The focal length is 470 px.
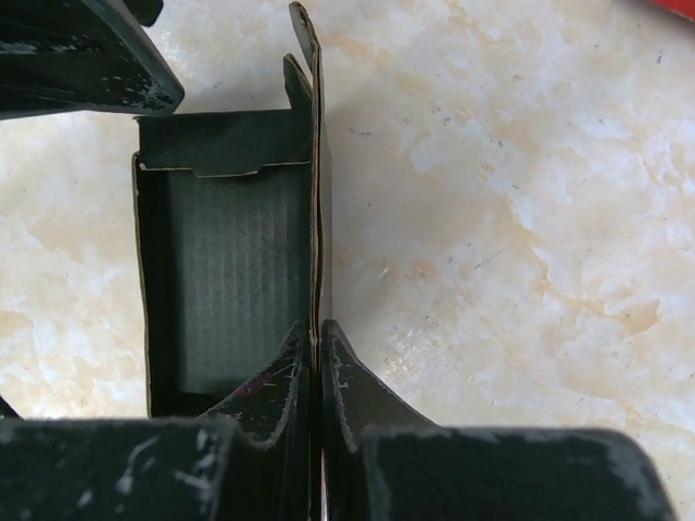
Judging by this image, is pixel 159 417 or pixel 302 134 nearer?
pixel 302 134

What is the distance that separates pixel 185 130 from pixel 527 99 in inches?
6.27

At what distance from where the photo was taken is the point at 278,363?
0.339 ft

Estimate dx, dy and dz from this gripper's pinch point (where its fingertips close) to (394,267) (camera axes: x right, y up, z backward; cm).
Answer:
(3.2, 1.8, -8.5)

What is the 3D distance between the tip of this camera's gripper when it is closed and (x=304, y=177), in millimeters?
95

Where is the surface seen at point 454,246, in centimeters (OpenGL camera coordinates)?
(5.2, 0.7, -23.3)

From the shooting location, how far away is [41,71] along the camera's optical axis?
116 mm

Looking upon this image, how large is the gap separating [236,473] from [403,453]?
0.014m

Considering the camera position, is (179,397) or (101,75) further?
(179,397)

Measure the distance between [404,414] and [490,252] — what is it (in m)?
0.169

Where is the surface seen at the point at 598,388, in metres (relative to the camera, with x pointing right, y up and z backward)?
(0.128, -0.065, -0.241)

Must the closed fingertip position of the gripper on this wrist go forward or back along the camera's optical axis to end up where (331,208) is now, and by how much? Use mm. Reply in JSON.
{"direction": "forward", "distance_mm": 81}

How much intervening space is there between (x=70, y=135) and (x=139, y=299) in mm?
87

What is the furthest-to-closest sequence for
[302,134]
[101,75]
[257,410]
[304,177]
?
[304,177], [302,134], [101,75], [257,410]

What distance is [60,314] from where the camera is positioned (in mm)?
233

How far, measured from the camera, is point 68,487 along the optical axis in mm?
30

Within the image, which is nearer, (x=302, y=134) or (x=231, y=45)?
(x=302, y=134)

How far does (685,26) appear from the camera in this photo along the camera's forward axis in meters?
0.226

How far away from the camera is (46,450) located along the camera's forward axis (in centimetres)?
3.1

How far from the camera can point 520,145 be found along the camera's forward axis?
0.229m

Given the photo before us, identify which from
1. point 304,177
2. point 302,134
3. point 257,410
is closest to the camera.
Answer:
point 257,410

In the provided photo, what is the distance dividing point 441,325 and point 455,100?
0.110 metres

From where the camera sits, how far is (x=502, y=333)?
0.238 meters

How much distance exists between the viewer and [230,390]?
23.6cm

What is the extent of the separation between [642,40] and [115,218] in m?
0.269

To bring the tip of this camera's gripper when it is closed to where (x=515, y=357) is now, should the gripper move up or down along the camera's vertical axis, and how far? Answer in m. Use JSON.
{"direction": "down", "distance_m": 0.028}

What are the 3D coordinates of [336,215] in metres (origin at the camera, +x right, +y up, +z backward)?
(-0.006, 0.022, -0.231)
